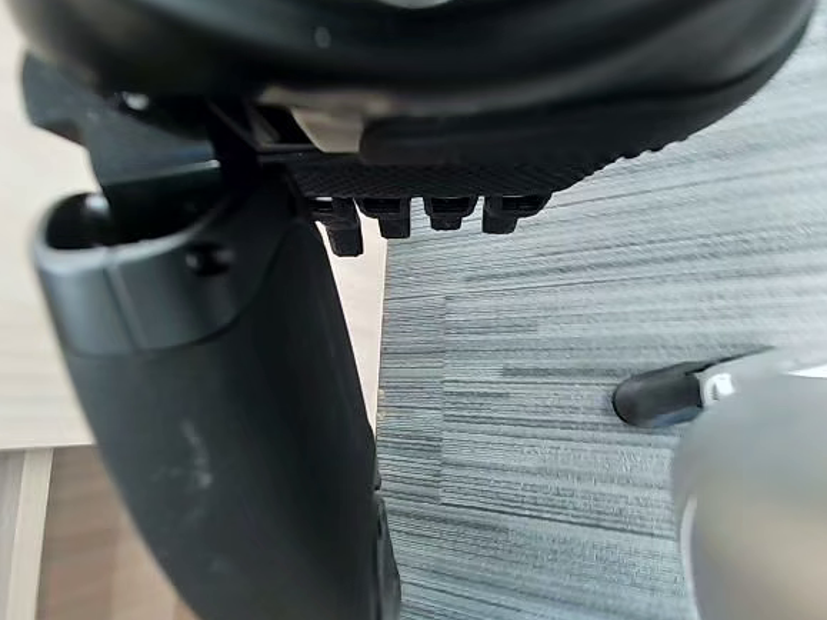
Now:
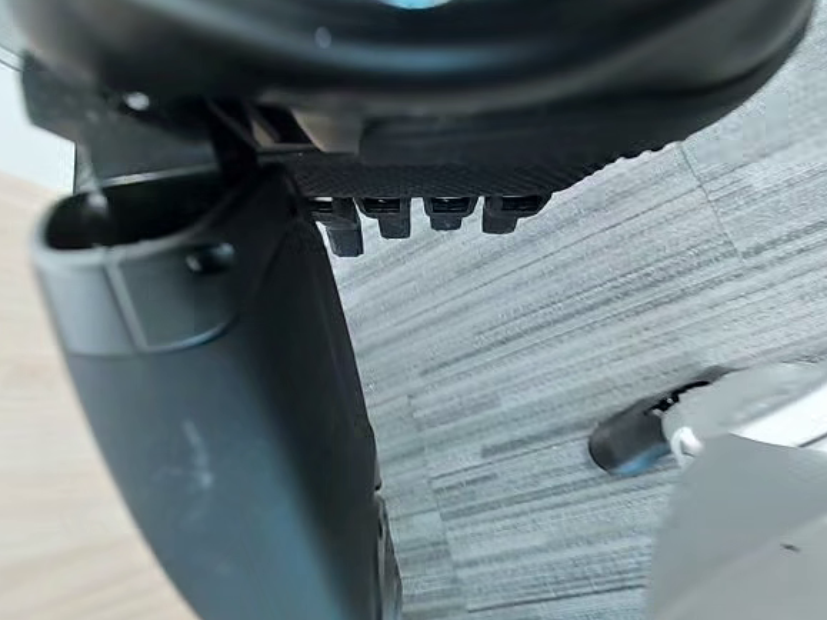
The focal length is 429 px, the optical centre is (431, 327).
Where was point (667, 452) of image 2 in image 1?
[691, 416]
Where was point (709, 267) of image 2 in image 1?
[814, 251]
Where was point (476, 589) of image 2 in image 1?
[456, 487]
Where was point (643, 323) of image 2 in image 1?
[719, 290]
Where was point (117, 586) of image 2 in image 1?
hidden
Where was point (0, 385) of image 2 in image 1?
hidden
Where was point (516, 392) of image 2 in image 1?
[557, 322]
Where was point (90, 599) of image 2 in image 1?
hidden
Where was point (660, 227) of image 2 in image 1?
[780, 194]
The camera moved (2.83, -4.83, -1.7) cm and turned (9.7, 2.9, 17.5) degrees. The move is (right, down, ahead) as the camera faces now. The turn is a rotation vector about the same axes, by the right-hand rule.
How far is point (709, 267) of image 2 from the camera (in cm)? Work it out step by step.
Same point in image 1: (814, 251)
Lens distortion: small
With the camera's turn undone = (814, 251) rotated by (-9.7, -2.9, -17.5) degrees = (738, 225)
Parallax in y = 225 - 267 = -42 px
Pixels from centre = 225 - 327 = -102 px
Depth = (focal length * move down - pixels from centre * move ahead) / parallax = (429 * (-4.83) - (-102) * (-1.7)) / (-42) = (-2072.07 - 173.4) / (-42) = -2245.47 / (-42) = 53.5 cm
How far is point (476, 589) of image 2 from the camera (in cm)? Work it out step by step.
Same point in image 1: (456, 487)
Lens distortion: small
With the camera's turn undone = (456, 487) rotated by (-9.7, -2.9, -17.5) degrees = (498, 561)
Parallax in y = 561 - 589 = -28 px
Pixels from centre = 561 - 327 = 234 px
Depth = (focal length * move down - pixels from centre * move ahead) / parallax = (429 * (-4.83) - 234 * (-1.7)) / (-28) = (-2072.07 - (-397.8)) / (-28) = -1674.27 / (-28) = 59.8 cm
